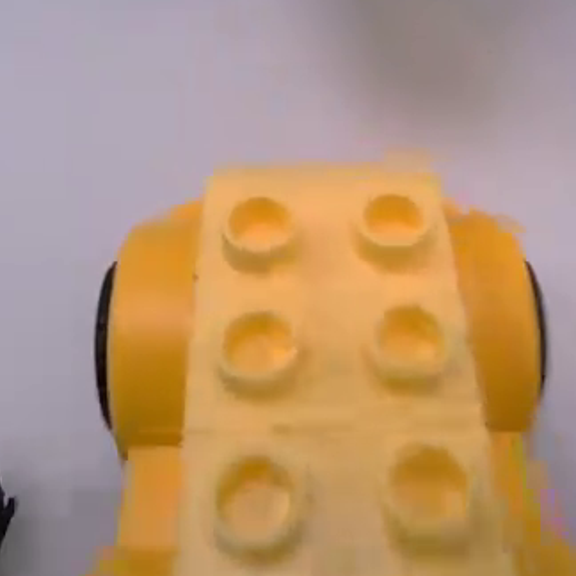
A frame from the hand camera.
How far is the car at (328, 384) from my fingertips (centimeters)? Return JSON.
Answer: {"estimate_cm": 2.7}
